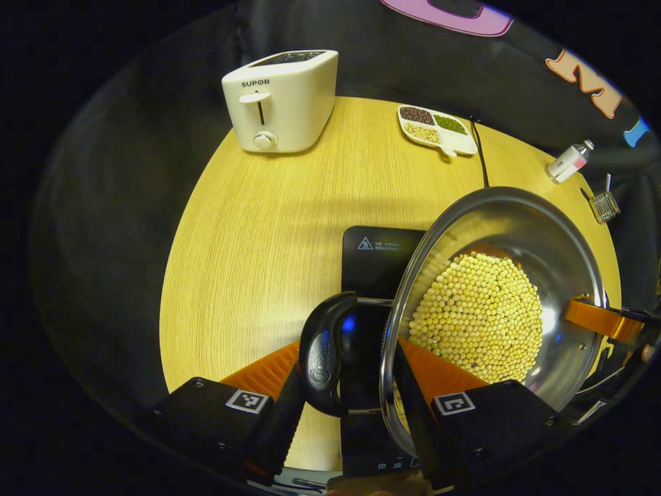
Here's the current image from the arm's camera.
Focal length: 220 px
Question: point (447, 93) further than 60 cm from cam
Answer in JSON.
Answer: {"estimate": false}

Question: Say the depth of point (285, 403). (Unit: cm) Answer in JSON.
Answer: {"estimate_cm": 7}

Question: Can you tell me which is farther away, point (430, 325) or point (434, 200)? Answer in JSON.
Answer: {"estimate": "point (434, 200)"}

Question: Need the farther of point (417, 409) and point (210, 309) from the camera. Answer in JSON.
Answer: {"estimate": "point (210, 309)"}

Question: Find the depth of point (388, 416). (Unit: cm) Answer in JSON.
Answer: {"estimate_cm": 8}

